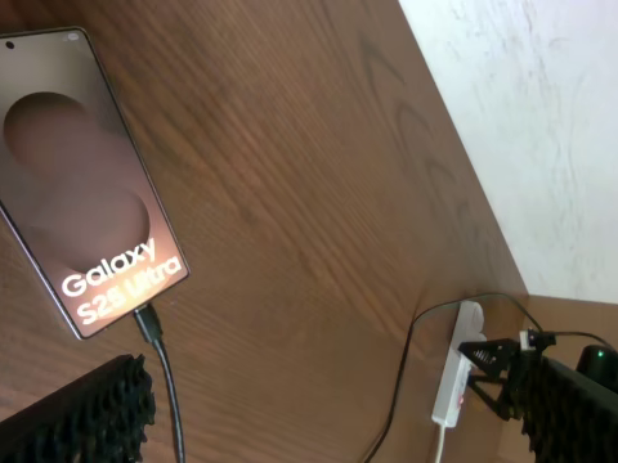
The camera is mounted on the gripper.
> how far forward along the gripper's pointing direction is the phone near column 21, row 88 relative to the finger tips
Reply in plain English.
5.8 inches ahead.
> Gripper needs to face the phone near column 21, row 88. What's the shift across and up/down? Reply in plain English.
You'd go 6.4 inches left and 1.8 inches up.
